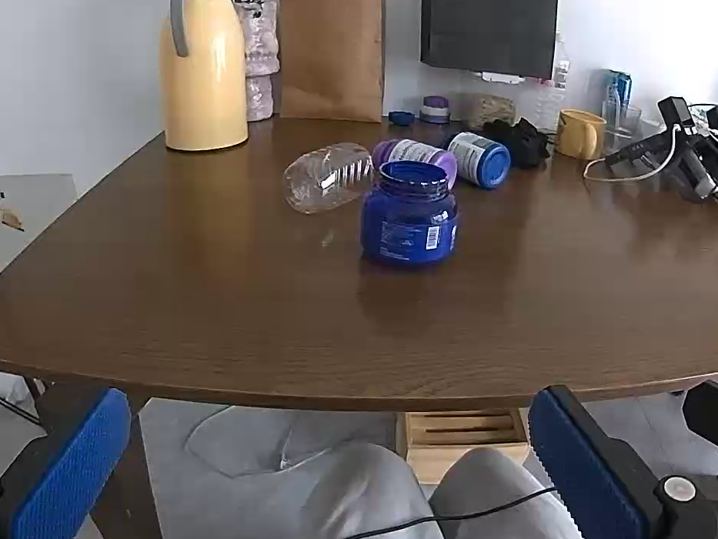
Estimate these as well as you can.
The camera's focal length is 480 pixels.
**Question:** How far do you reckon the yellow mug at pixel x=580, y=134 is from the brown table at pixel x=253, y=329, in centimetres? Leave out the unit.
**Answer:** 69

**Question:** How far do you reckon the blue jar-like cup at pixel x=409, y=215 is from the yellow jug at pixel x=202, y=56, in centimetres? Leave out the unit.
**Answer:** 45

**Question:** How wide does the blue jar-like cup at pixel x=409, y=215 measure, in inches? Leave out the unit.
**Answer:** 3

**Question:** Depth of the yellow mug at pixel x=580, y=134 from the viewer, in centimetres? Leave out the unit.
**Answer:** 74

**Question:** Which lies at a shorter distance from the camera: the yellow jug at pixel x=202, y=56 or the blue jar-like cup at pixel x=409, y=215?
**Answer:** blue jar-like cup

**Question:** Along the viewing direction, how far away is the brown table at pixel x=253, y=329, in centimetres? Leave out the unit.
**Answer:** 35

